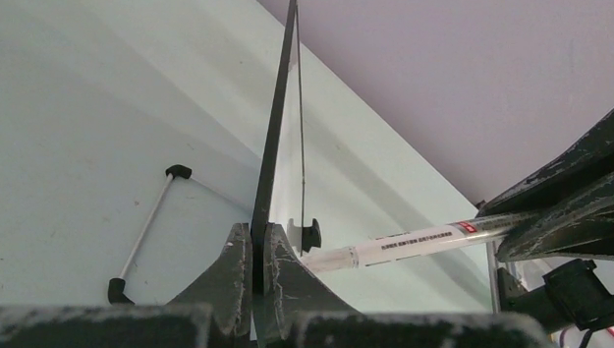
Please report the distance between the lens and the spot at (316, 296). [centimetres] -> 8.4 cm
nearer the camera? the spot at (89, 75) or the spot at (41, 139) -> the spot at (41, 139)
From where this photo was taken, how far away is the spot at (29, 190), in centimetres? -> 28.7 cm
